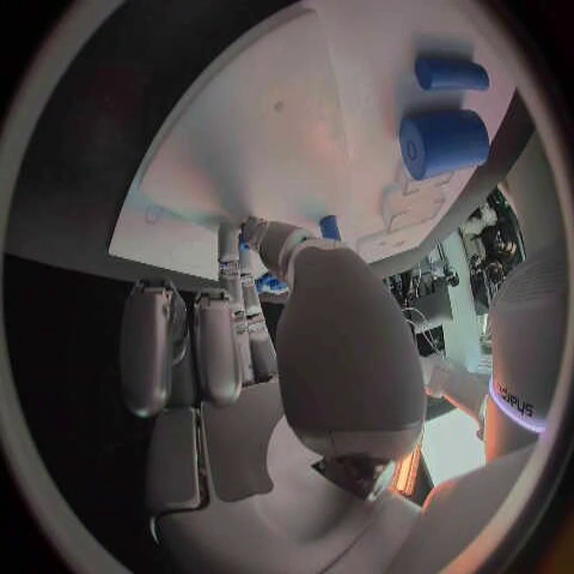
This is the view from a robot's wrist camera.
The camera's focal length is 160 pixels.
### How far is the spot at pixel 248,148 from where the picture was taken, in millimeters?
78 mm

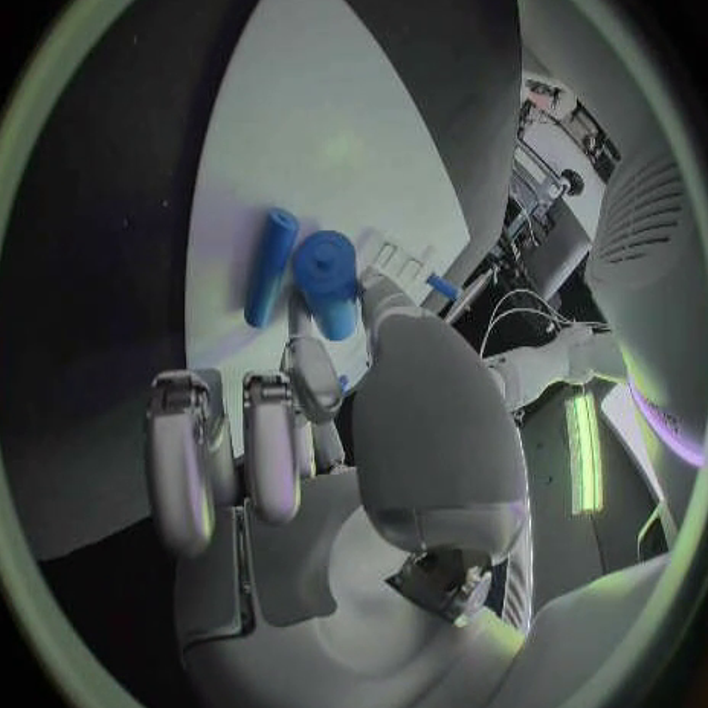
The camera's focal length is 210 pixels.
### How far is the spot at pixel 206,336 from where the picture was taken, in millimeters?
98 mm

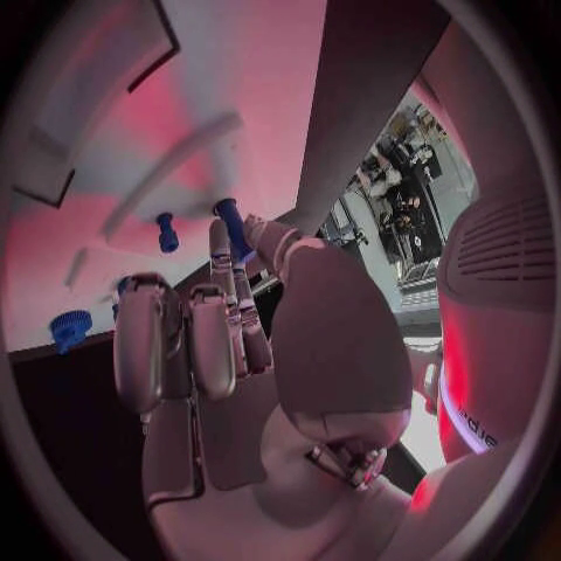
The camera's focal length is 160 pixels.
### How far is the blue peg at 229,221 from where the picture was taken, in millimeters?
117 mm

